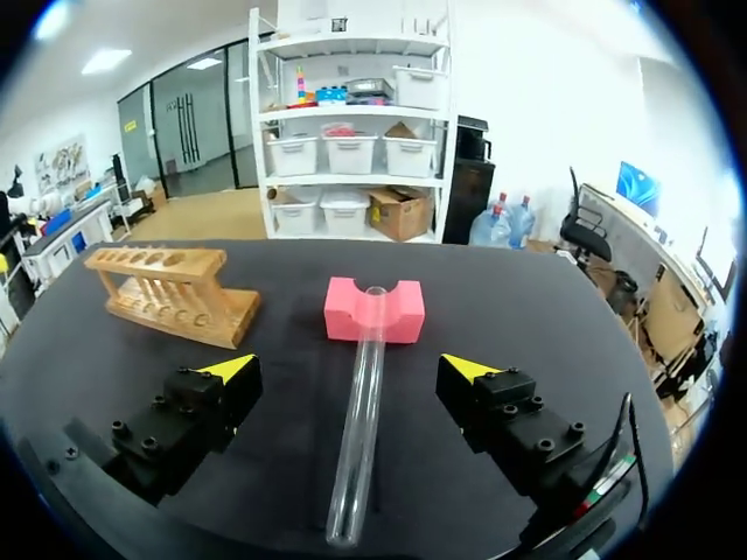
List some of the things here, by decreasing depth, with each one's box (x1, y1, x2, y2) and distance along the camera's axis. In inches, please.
1. cardboard box: [149, 181, 168, 211], 105.3 in
2. white plastic bin: [272, 187, 321, 237], 60.5 in
3. white plastic bin: [320, 190, 370, 238], 58.2 in
4. black coffee machine: [442, 116, 495, 245], 56.6 in
5. cardboard box: [368, 187, 433, 242], 56.3 in
6. white plastic bin: [267, 136, 317, 176], 50.4 in
7. white plastic bin: [324, 135, 377, 174], 49.5 in
8. white plastic bin: [384, 138, 437, 177], 49.0 in
9. white storage shelf: [259, 105, 448, 123], 44.4 in
10. white plastic bin: [393, 66, 448, 111], 39.3 in
11. wooden test tube rack: [85, 247, 260, 349], 9.2 in
12. pink block: [324, 276, 425, 344], 7.8 in

